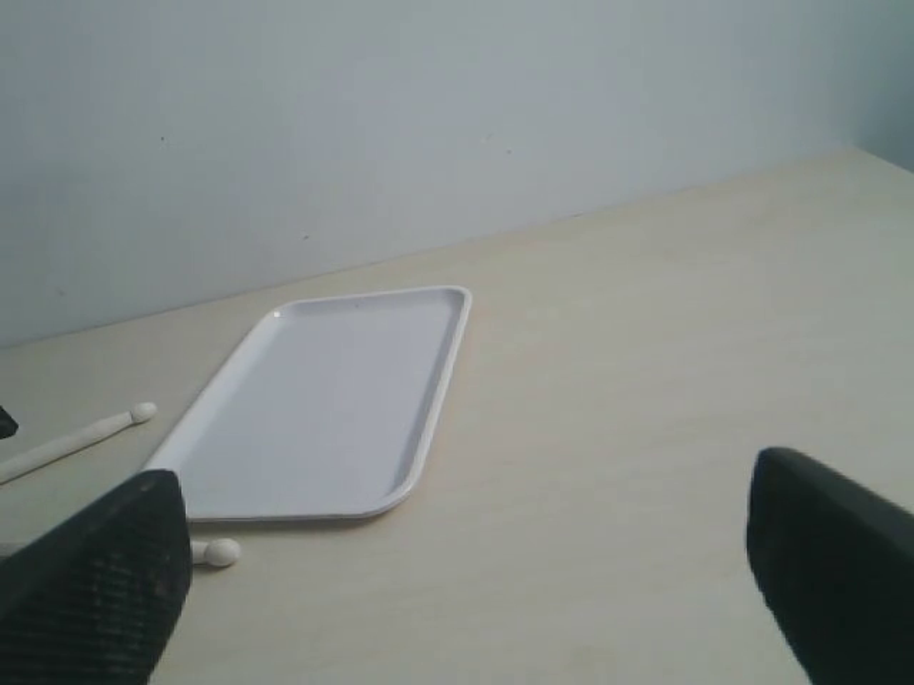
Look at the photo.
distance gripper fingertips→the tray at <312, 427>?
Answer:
38.2 centimeters
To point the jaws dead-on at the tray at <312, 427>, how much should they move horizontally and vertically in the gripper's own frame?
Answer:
9.6 centimeters to the left / 16.9 centimeters down
